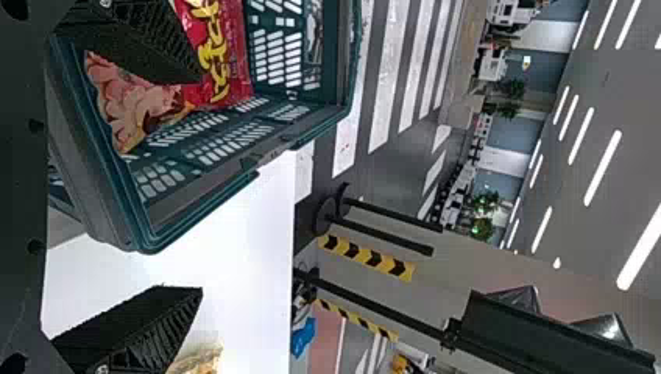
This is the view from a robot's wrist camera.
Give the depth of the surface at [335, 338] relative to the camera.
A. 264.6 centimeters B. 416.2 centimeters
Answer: B. 416.2 centimeters
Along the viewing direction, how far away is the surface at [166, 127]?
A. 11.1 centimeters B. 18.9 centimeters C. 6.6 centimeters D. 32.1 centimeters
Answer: D. 32.1 centimeters
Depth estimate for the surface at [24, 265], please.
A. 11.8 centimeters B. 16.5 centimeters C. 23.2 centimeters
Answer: A. 11.8 centimeters
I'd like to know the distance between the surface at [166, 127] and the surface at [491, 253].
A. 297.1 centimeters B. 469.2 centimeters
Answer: A. 297.1 centimeters
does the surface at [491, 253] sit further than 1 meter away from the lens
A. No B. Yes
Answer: B. Yes
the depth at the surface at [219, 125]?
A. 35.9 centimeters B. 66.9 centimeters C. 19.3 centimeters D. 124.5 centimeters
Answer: A. 35.9 centimeters
